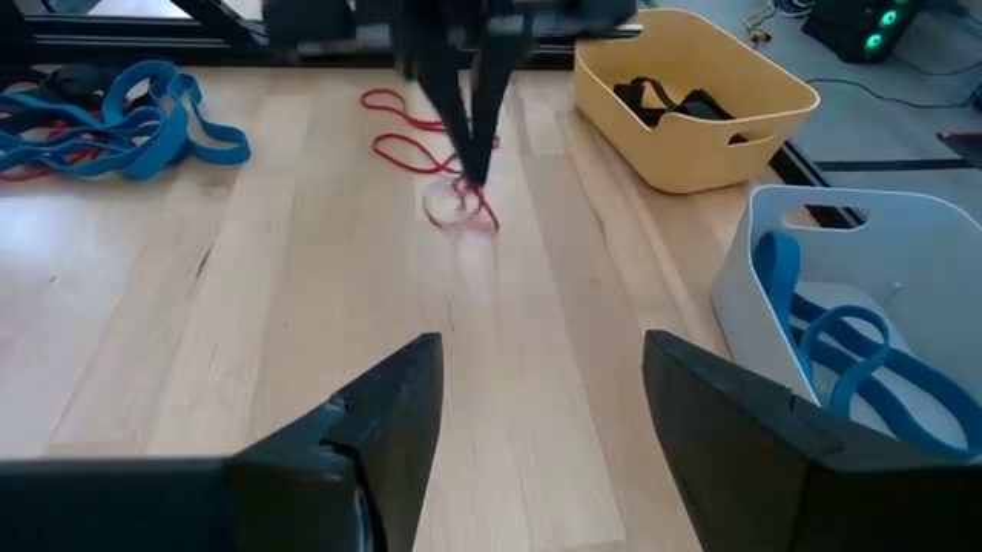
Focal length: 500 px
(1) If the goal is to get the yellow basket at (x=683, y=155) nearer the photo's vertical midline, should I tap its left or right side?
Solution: right
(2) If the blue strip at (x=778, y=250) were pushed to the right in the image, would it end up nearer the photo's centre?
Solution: no
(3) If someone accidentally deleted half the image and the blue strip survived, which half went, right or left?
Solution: left
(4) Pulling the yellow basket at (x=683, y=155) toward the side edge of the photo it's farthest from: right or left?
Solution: left
